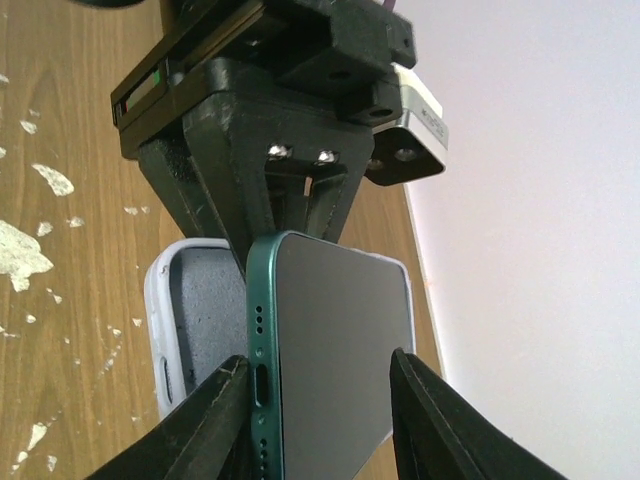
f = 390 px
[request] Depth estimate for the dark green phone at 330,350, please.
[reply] About 0.110 metres
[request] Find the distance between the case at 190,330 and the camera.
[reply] About 0.103 metres
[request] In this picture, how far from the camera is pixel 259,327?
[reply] About 0.089 metres
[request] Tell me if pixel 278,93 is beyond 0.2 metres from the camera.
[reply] No
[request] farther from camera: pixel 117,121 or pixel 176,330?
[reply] Pixel 117,121
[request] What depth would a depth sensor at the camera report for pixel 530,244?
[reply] About 0.472 metres
